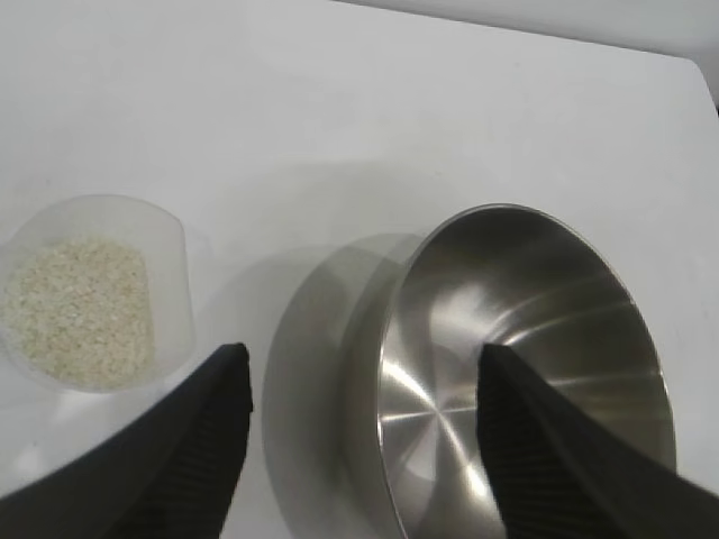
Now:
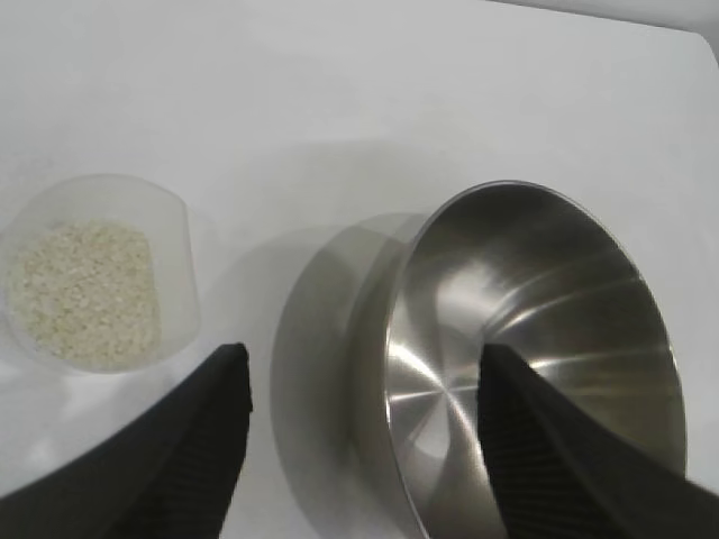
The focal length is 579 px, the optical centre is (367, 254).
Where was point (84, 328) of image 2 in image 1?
[79, 346]
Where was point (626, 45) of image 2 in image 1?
[620, 70]
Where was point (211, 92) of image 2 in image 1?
[211, 112]
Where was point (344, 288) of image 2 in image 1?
[338, 307]
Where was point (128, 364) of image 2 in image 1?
[121, 383]
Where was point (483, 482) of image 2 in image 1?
[475, 503]
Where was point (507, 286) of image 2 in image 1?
[500, 308]
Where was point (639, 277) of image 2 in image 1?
[631, 302]
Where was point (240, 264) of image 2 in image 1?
[236, 282]
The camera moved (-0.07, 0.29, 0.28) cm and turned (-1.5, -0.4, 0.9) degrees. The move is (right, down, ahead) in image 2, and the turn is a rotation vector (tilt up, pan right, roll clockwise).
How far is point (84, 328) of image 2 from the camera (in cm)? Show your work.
Match in image 1: (79, 346)
Lens distortion: small
With the camera's turn undone = (79, 346) rotated by (1.5, 0.4, -0.9) degrees = (86, 335)
Parallax in y = 335 - 328 = 7 px, too small to triangulate
Estimated depth ≈ 21.4 cm
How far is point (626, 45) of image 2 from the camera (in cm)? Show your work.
Match in image 1: (620, 70)
Lens distortion: small
With the camera's turn undone = (620, 70) rotated by (1.5, 0.4, -0.9) degrees = (624, 49)
Parallax in y = 49 - 45 = 4 px, too small to triangulate
Estimated depth ≈ 61.3 cm
